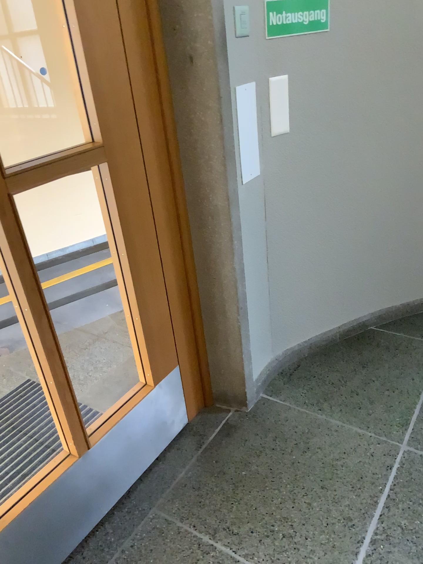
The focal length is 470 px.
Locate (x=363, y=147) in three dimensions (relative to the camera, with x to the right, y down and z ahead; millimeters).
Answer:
(674, -565, 2059)

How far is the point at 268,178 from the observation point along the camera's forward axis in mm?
1852

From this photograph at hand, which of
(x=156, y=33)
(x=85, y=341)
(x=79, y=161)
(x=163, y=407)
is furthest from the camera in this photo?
(x=85, y=341)

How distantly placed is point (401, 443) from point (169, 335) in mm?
969

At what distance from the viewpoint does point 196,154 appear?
157cm

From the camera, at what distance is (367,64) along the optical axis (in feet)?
6.25

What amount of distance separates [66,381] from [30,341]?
0.60 feet

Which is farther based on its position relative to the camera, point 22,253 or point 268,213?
point 268,213

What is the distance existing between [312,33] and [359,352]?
4.77 feet

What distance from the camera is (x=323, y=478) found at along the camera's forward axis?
66.6 inches

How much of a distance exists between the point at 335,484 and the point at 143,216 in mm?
1157

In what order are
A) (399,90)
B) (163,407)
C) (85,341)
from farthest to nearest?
1. (85,341)
2. (399,90)
3. (163,407)

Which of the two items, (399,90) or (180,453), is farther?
(399,90)

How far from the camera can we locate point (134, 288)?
5.19 ft

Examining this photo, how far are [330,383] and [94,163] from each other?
4.73 ft

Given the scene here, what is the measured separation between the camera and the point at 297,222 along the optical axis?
2.03 meters

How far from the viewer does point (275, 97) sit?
1750 mm

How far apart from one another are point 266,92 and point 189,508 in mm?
1511

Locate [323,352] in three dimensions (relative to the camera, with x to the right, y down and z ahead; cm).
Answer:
(57, 38, 234)

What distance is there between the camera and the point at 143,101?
1447 mm

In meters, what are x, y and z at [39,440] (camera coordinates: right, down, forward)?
(-0.74, 0.71, 2.03)

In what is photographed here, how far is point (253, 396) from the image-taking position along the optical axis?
6.70 feet

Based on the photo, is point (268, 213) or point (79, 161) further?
point (268, 213)
